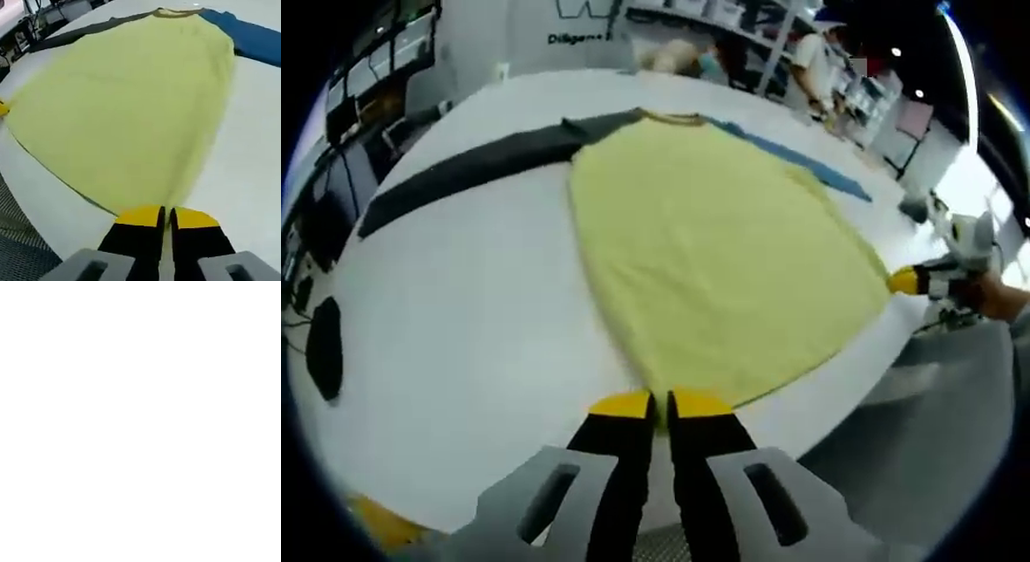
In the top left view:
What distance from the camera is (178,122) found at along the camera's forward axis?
0.171 m

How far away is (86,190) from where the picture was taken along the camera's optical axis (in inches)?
6.10

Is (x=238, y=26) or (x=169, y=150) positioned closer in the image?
(x=169, y=150)

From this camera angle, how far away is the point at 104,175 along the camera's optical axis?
0.159m

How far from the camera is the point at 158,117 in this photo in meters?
0.182

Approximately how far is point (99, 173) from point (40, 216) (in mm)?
76

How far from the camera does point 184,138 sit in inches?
6.28

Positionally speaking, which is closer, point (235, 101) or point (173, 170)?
point (173, 170)

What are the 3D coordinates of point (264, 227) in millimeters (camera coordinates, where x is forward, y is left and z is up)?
(97, -82, -63)

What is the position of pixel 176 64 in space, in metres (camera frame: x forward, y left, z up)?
(0.229, -0.047, 0.100)

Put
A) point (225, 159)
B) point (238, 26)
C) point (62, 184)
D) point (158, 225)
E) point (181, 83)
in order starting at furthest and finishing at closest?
point (238, 26) > point (181, 83) > point (62, 184) > point (225, 159) > point (158, 225)

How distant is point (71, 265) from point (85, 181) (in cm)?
10.8

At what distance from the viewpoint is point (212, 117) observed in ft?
0.537

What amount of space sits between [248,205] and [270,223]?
22 mm

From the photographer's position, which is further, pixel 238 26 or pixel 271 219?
pixel 238 26

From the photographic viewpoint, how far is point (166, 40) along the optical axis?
28.1 cm

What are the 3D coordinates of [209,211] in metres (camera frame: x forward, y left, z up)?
(0.118, -0.047, -0.051)

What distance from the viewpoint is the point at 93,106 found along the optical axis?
22.1 cm

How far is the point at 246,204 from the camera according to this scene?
0.111m

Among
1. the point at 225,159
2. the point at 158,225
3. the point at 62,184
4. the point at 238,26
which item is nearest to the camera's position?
the point at 158,225

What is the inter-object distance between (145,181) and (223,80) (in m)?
0.140

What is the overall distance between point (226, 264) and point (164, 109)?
15.5 centimetres

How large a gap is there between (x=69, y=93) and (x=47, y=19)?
9.962 feet
